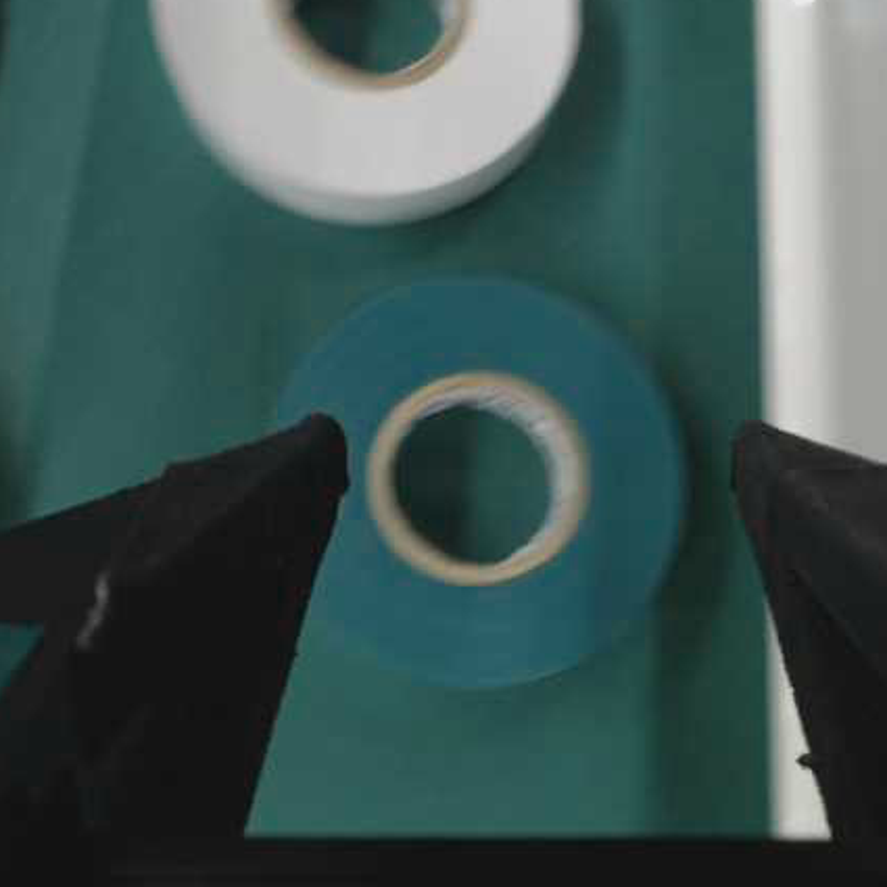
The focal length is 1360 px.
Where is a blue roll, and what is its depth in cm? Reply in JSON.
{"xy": [506, 349], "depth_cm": 24.0}
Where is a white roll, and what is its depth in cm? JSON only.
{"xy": [334, 140], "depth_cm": 24.1}
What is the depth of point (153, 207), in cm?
25.3
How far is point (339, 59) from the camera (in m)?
0.264
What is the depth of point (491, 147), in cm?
24.5
